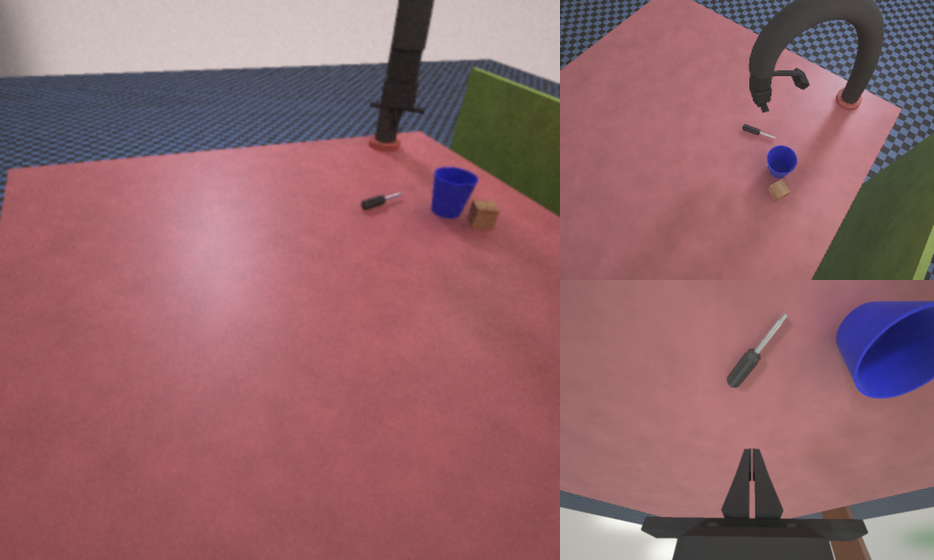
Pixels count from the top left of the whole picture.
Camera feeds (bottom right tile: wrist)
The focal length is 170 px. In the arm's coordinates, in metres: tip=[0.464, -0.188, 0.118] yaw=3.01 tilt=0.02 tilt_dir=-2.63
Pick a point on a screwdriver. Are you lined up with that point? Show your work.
Screwdriver: pixel (752, 356)
Spot straight below the gripper: (749, 361)
Error right in the image ≈ 0.004 m
Error up in the image ≈ 0.007 m
Image right, in the arm's axes = (cos(yaw), sin(yaw)) = (cos(3.01), sin(3.01)) = (-0.991, 0.131)
Image up, in the arm's axes = (-sin(yaw), cos(yaw)) = (-0.131, -0.991)
Move = error right × image right + error up × image up = 0.004 × (-0.991, 0.131) + 0.007 × (-0.131, -0.991) = (-0.005, -0.006) m
New position = tip + move = (0.464, -0.188) + (-0.005, -0.006) = (0.459, -0.194) m
Length of the move = √((-0.005)² + (-0.006)²) = 0.008 m
Lined up (within 0.02 m)? 0.008 < 0.02, so yes
